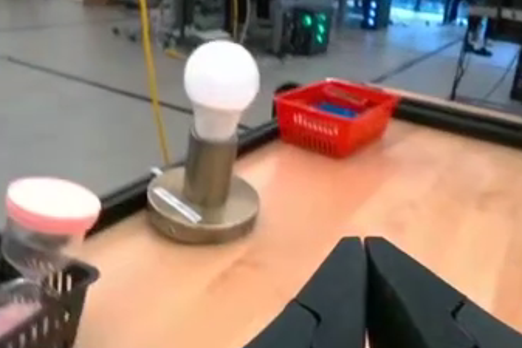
Prompt: real length of the pink-lidded jar at pixel column 51, row 206?
[A] 9.4 cm
[B] 5.0 cm
Response: [B]

Prompt: What's the straight distance from the black tray at pixel column 41, row 339 over to the pink-lidded jar at pixel column 51, row 206?
[A] 7.8 cm
[B] 14.4 cm
Response: [A]

Prompt: Along the viewing direction, how far away is the black tray?
[A] 26.4 cm
[B] 7.5 cm
[C] 14.1 cm
[D] 4.0 cm
Response: [A]

